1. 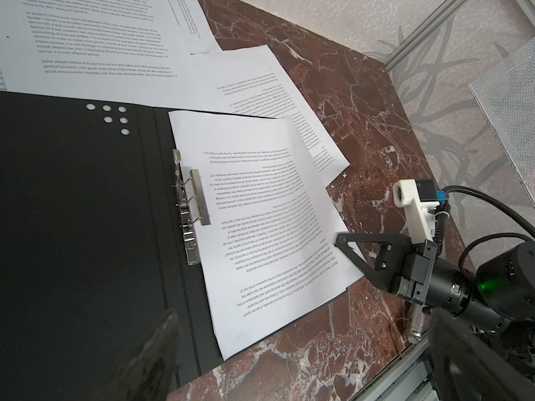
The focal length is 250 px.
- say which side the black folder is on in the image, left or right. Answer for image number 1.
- Left.
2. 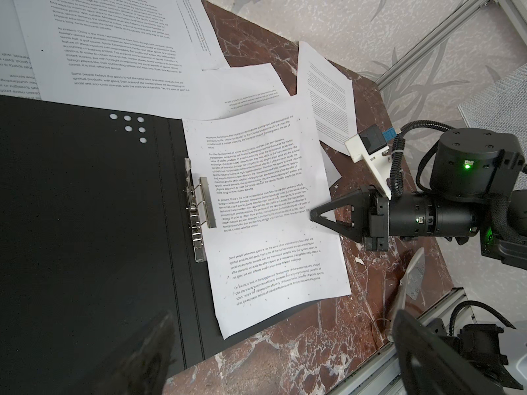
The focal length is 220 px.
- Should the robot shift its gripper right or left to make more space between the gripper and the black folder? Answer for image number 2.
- Right.
